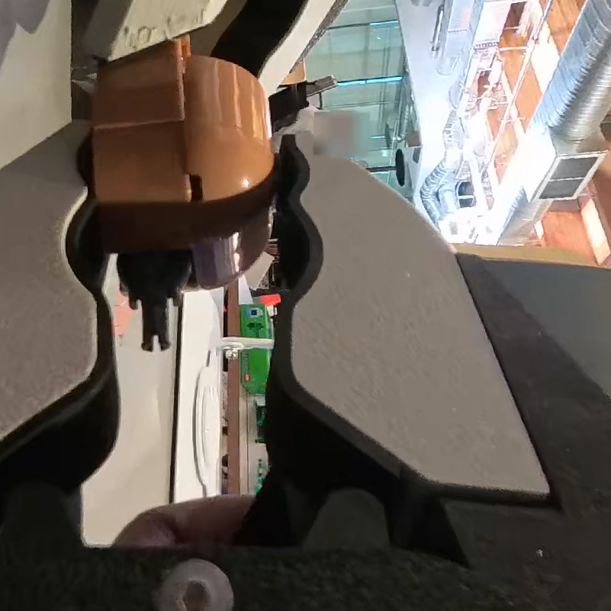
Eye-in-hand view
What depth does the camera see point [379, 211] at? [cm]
About 10.4 cm.

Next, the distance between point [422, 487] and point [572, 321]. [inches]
About 22.9 in.

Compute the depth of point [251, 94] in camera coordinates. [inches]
About 4.4 in.

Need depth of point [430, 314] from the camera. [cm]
About 8.9 cm.

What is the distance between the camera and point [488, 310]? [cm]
About 9.1 cm.

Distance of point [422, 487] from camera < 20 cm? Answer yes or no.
Yes.

